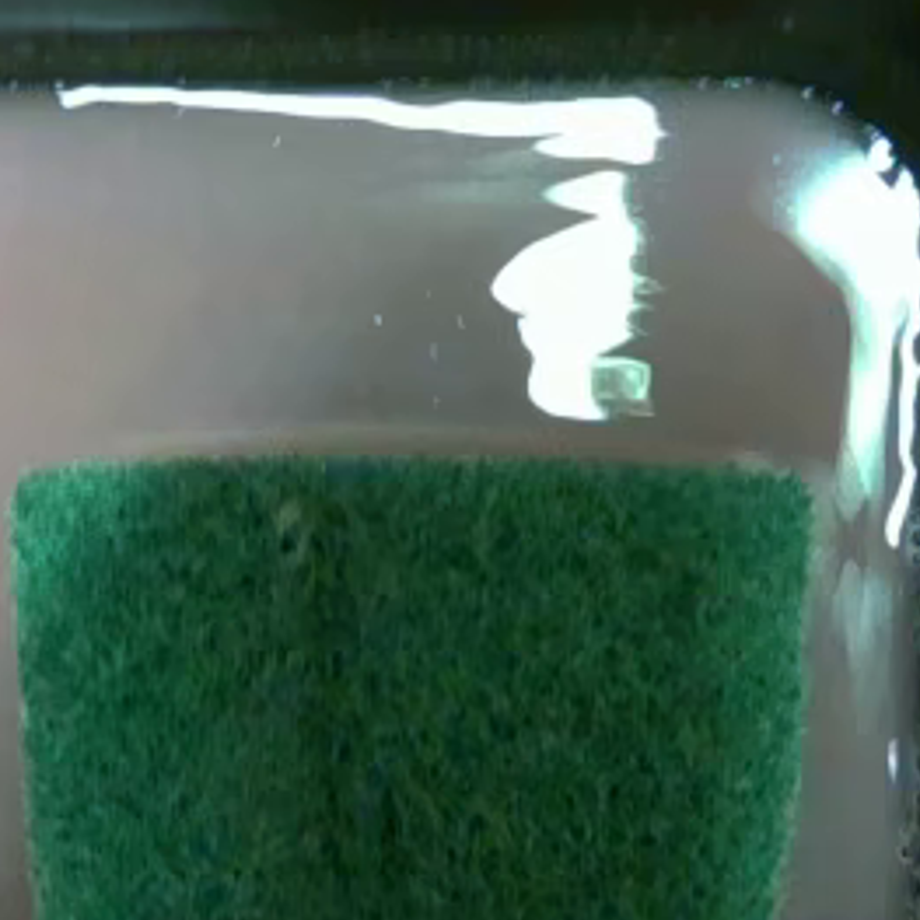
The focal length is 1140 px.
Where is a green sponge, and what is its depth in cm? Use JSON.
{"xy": [414, 676], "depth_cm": 7.8}
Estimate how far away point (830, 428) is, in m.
0.10
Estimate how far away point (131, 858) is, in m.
0.08
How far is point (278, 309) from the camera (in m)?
0.10
